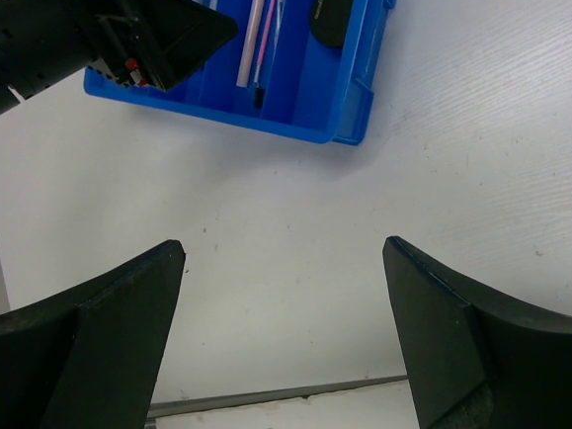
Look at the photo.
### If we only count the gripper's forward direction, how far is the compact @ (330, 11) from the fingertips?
290 mm

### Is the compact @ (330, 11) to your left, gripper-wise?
Nope

